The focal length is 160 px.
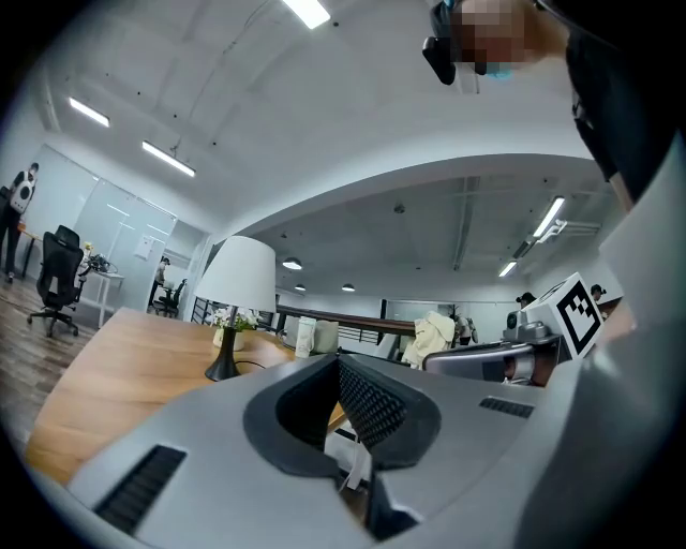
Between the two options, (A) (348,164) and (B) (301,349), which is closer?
(B) (301,349)

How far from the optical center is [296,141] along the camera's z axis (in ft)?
7.04

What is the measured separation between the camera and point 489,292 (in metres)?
4.38

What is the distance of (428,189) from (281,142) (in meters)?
2.71

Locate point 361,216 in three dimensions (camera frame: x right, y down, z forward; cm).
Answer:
(50.9, -138.4, 360.0)

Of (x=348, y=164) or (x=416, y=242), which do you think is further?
(x=416, y=242)

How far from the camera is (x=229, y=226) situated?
309.8 cm

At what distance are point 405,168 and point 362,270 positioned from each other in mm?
5196

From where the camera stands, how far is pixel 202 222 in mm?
3035

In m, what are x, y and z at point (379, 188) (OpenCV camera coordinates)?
(0.365, -0.796, 1.342)

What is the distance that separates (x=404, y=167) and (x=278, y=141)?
2388 millimetres

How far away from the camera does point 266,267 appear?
37.6 cm

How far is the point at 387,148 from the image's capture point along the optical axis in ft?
4.27

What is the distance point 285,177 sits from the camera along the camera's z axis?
2.26 m

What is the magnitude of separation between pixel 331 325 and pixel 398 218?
332.4 centimetres

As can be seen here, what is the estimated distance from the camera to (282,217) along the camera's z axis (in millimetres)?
2039

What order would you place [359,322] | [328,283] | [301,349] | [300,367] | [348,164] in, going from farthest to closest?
[328,283] > [348,164] > [359,322] > [301,349] > [300,367]

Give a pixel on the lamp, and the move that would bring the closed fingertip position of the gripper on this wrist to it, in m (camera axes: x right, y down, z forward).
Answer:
[236, 281], offset (-0.227, -0.041, 0.199)
